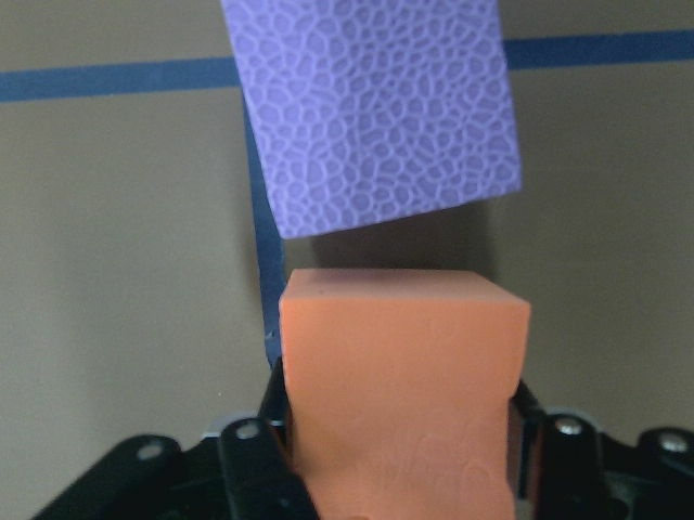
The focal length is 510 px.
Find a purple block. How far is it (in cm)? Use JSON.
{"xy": [380, 98], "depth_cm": 11.2}
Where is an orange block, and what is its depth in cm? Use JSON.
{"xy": [403, 358], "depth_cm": 12.5}
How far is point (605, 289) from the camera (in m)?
0.19
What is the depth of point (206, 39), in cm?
17.1
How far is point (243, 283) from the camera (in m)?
0.19
